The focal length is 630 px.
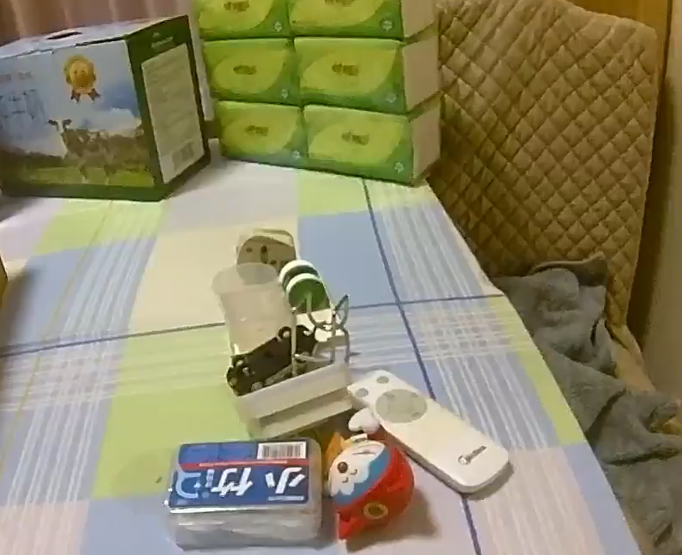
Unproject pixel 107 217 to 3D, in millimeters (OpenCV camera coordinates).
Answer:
(-263, -76, 702)

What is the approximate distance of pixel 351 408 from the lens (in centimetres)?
40.0

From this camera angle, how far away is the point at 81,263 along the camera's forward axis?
61.6cm

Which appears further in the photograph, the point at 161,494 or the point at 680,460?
the point at 680,460

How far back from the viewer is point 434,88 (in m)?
0.719

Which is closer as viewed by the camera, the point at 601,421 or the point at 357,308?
the point at 357,308

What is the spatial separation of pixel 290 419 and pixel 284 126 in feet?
1.551

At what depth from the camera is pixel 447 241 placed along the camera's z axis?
0.609 metres

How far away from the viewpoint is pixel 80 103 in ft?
2.229

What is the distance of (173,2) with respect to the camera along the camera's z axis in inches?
58.91

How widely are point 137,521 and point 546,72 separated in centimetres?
78.3

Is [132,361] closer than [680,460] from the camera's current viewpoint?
Yes

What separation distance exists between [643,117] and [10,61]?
858 millimetres

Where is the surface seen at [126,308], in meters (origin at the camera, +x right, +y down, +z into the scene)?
(-0.185, 0.023, 0.537)

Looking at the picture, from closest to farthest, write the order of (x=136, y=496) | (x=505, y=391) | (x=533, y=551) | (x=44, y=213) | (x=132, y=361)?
1. (x=533, y=551)
2. (x=136, y=496)
3. (x=505, y=391)
4. (x=132, y=361)
5. (x=44, y=213)

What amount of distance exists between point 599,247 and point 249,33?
0.603 metres

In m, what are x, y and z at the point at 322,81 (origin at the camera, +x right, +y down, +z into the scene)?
(-0.017, -0.219, 0.695)

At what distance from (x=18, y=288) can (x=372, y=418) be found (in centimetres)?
41.4

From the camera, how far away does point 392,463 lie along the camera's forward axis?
315mm

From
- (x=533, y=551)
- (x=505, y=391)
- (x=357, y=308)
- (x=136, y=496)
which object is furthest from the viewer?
(x=357, y=308)

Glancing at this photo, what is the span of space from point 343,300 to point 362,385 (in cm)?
12.8

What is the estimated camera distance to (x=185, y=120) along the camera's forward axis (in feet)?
2.440

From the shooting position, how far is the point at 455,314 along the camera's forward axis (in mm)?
507
